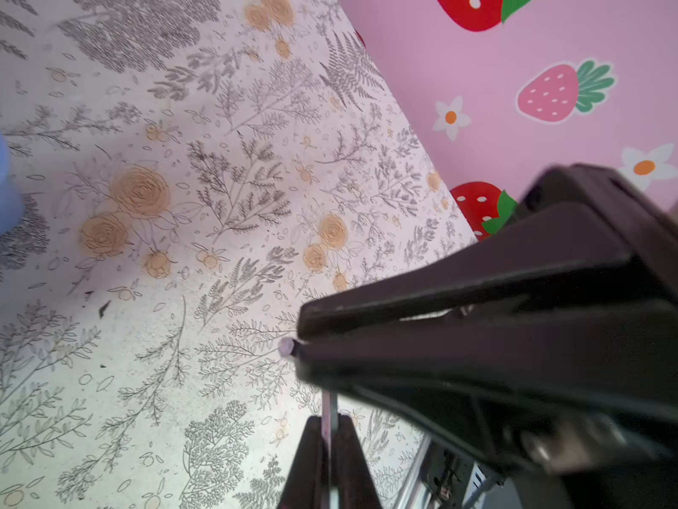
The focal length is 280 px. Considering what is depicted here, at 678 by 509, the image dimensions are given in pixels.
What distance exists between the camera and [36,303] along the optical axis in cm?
17.5

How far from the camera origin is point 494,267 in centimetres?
7.2

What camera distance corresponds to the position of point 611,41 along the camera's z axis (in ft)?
1.147

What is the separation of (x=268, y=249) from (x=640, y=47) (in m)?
0.463

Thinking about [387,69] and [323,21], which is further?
[387,69]

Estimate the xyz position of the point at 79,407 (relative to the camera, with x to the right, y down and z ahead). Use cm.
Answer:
(-16.8, 9.3, 17.5)

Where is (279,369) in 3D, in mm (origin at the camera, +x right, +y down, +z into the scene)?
(-55, 99, 254)

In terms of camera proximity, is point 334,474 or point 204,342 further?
point 204,342

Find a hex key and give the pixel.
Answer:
[328, 403]

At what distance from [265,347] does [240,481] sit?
9.7cm

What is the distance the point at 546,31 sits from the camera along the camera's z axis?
37.3 cm

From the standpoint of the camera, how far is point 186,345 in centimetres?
21.7

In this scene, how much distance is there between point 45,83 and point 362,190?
29.5 cm

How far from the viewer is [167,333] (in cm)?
21.2

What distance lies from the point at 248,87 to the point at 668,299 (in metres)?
0.341

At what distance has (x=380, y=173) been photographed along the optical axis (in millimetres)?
396

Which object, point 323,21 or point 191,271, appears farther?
point 323,21

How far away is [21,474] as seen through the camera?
15.4cm
